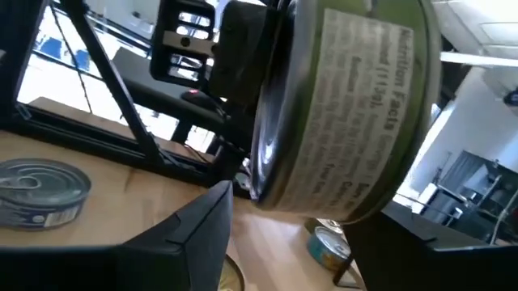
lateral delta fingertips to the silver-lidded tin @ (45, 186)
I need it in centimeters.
23.8 centimeters left
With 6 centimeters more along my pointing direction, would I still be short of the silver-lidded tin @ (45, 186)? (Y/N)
Y
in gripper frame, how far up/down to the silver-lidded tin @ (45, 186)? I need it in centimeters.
7.8 centimeters down
